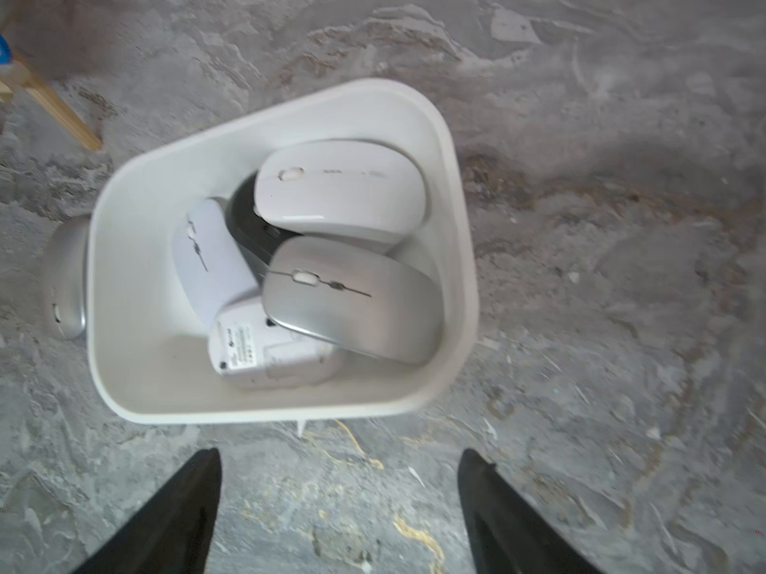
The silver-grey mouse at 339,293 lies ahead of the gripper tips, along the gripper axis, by 99 mm.
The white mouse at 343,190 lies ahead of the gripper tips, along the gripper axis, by 134 mm.
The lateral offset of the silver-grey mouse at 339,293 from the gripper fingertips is 1 mm left.
